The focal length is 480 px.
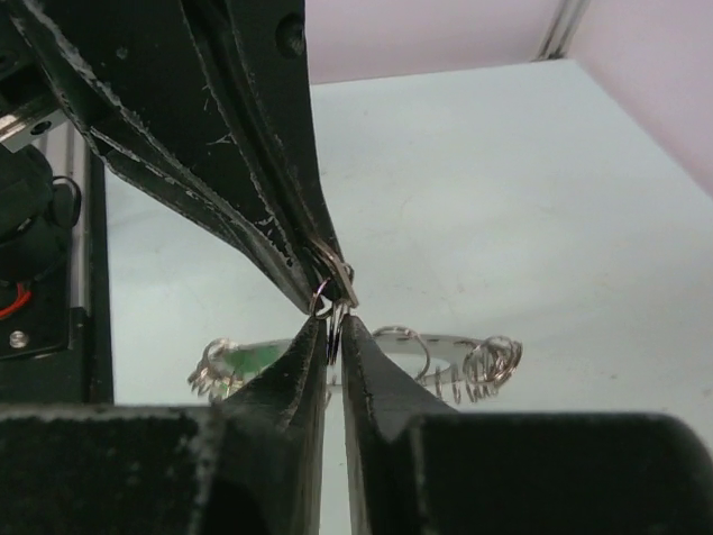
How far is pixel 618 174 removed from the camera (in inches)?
24.39

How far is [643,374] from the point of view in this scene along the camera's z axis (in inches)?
17.83

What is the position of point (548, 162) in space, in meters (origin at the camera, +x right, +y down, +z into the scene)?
(0.242, -0.133, 0.620)

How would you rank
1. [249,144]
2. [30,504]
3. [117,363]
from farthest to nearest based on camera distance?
[117,363] → [249,144] → [30,504]

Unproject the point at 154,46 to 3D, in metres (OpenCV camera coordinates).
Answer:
(-0.034, -0.037, 0.078)

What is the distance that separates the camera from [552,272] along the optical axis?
51.4cm

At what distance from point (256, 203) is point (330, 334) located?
39 mm

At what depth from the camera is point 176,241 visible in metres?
0.49

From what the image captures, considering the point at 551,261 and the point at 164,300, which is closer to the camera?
the point at 164,300

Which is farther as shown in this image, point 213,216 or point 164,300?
point 164,300

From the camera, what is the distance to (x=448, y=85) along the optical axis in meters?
0.70

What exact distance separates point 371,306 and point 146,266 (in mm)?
223

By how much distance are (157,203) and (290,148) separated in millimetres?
450

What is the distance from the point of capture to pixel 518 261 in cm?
51.7

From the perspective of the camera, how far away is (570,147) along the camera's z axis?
25.22 inches

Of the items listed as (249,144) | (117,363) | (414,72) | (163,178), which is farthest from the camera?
(414,72)

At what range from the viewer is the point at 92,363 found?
0.40m

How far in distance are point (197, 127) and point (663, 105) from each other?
73.8 centimetres

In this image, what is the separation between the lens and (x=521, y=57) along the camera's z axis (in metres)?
0.83

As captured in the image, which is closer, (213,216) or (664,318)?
(213,216)

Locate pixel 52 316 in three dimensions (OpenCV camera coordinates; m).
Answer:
(-0.267, 0.043, 0.410)

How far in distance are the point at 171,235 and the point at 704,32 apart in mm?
664

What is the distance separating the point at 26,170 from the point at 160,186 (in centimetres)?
29.2
